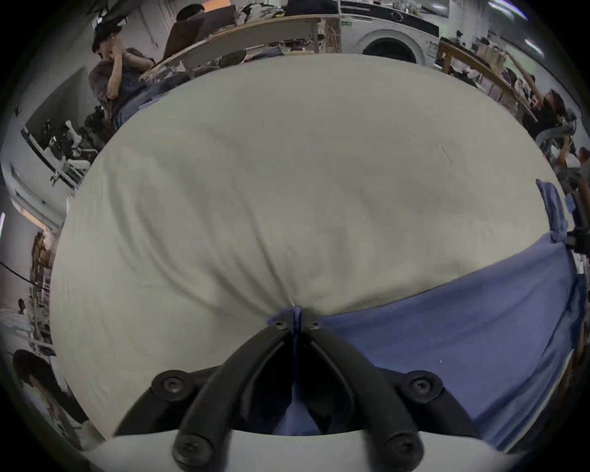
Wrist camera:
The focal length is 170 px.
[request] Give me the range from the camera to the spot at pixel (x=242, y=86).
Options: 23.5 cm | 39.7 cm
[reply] 23.5 cm
